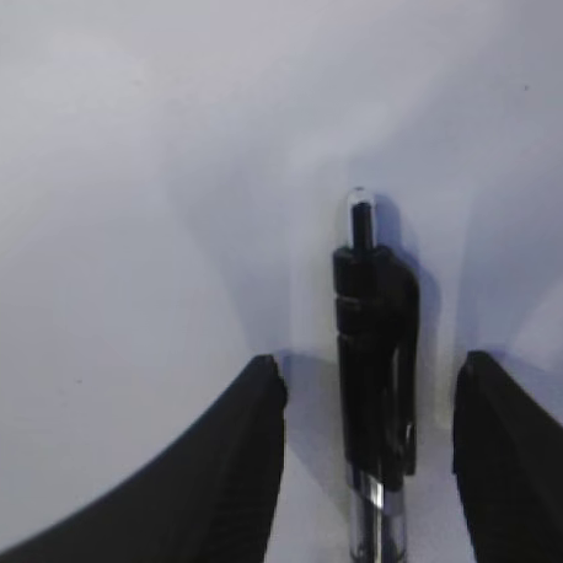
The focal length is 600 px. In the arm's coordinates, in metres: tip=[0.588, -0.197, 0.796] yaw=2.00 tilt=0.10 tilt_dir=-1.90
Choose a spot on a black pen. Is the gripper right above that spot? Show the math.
Black pen: pixel (376, 305)
Spot straight below the gripper: (364, 371)
Error right in the image ≈ 0.003 m
Error up in the image ≈ 0.016 m
Image right, in the arm's axes = (cos(yaw), sin(yaw)) = (cos(2.00), sin(2.00)) = (-0.416, 0.909)
Image up, in the arm's axes = (-sin(yaw), cos(yaw)) = (-0.909, -0.416)
Move = error right · image right + error up · image up = 0.003 · (-0.416, 0.909) + 0.016 · (-0.909, -0.416) = (-0.016, -0.004) m
New position = tip + move = (0.588, -0.197) + (-0.016, -0.004) = (0.572, -0.201) m
Distance to move = √((-0.016)² + (-0.004)²) = 0.016 m
Lined up (within 0.02 m)? 0.016 < 0.02, so yes
